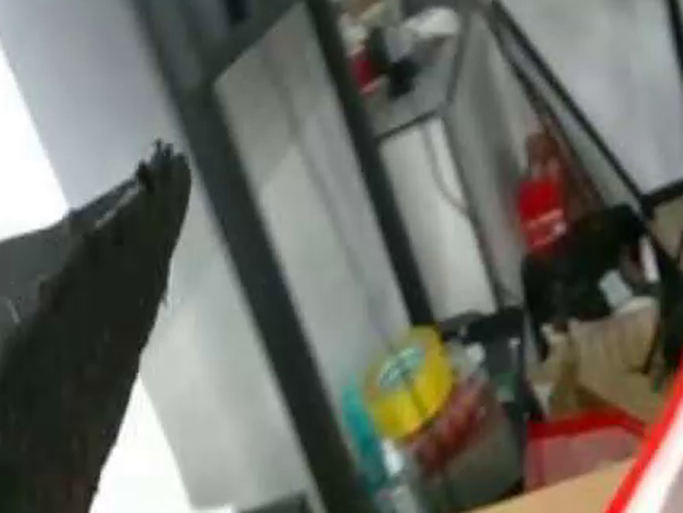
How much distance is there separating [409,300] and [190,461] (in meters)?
0.623

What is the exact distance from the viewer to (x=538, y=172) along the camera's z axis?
2.642 metres

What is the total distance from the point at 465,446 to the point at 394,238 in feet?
1.396

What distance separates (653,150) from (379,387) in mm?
2077

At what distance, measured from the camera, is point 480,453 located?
3.299 feet

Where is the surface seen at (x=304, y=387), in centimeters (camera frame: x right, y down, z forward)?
(-3.7, 10.6, 87.3)

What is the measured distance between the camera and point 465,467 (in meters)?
1.003

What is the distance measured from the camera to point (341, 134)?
1.290m

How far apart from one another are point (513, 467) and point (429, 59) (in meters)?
1.242

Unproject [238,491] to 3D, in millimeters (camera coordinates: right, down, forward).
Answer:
(-111, 193, 899)

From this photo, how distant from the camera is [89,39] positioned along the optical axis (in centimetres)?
80.3

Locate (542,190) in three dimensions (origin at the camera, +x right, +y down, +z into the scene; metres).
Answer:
(0.666, -0.165, 2.510)

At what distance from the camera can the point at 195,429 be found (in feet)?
2.790

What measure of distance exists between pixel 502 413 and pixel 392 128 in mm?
935

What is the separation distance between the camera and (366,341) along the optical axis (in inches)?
47.26

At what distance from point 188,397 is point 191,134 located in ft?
0.677

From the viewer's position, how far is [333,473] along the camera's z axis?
2.930 ft

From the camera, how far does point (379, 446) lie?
1.016 m
